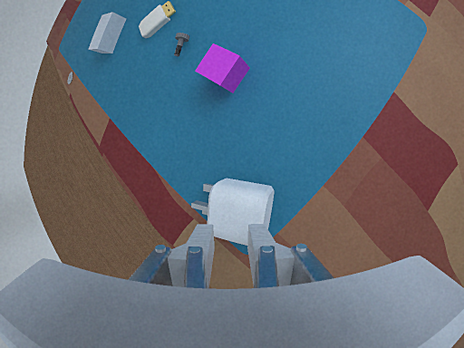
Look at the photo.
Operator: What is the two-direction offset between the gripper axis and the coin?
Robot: left 12.4in, up 7.6in
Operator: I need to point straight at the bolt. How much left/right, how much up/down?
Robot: left 1.9in, up 6.2in
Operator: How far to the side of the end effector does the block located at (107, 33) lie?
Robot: left 6.7in
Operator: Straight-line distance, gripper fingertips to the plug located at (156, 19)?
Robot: roughly 9.4in
